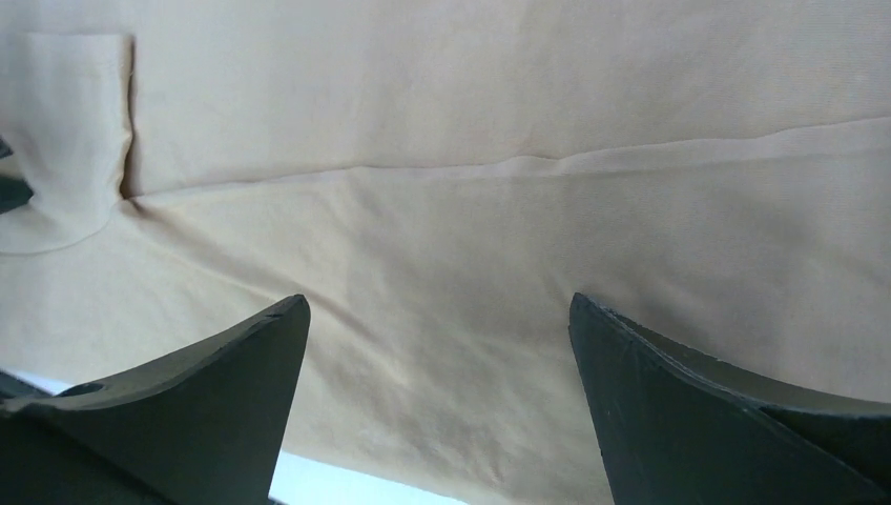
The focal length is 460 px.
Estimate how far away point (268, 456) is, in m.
0.116
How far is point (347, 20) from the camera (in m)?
0.184
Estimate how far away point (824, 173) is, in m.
0.121
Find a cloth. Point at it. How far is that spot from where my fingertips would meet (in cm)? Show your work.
Where the fingertips would meet: at (439, 306), depth ≈ 14.9 cm
Cloth: at (63, 71), depth ≈ 27.1 cm
Ahead = object depth − fingertip depth = 27.1 − 14.9 = 12.2 cm
Right of the fingertips ≈ -22.8 cm
Down from the fingertips ≈ -12.8 cm
Straight-line distance = √(ahead² + right² + down²) = √(12.2² + (-22.8)² + (-12.8)²) = 28.9 cm
